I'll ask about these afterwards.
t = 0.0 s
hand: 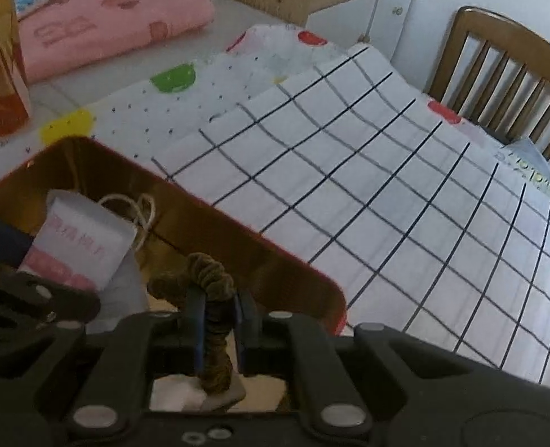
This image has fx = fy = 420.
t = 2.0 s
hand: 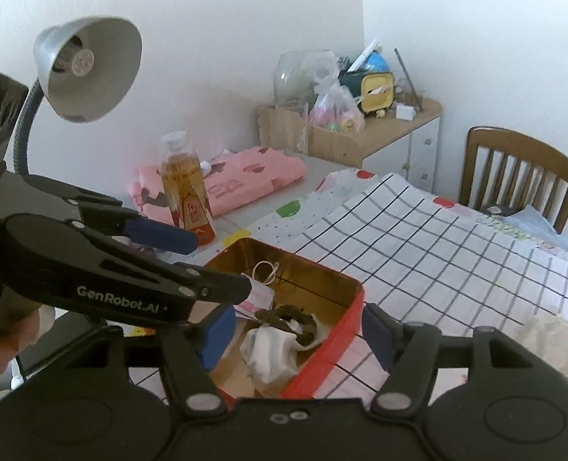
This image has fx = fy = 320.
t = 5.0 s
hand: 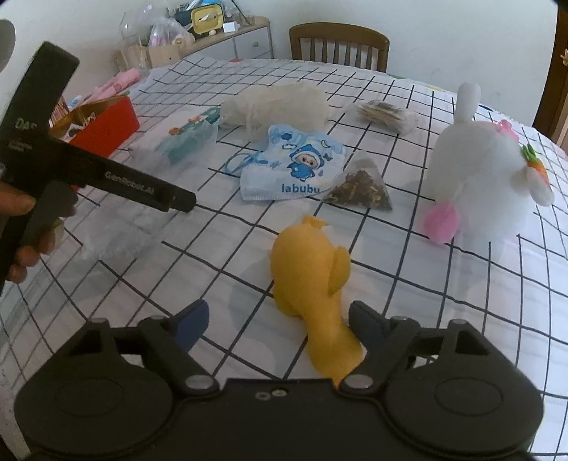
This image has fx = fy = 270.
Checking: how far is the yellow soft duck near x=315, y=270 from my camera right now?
0.150 metres.
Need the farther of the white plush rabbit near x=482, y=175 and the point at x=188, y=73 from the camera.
The point at x=188, y=73.
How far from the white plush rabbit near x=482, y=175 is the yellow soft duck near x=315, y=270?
0.136 metres.
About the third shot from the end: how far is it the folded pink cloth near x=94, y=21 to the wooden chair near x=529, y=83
0.944 metres.
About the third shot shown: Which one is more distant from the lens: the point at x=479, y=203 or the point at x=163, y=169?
The point at x=163, y=169.
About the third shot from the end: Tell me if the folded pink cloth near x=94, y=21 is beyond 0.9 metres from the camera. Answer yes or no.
No.
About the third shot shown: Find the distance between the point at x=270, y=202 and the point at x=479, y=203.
0.169 metres.
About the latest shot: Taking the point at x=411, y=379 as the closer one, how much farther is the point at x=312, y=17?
0.859 metres.
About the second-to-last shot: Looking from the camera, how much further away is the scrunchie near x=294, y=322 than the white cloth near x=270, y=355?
0.075 metres.
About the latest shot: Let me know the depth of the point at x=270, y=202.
0.231 metres.
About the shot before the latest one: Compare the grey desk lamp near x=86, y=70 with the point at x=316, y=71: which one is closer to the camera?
The grey desk lamp near x=86, y=70.
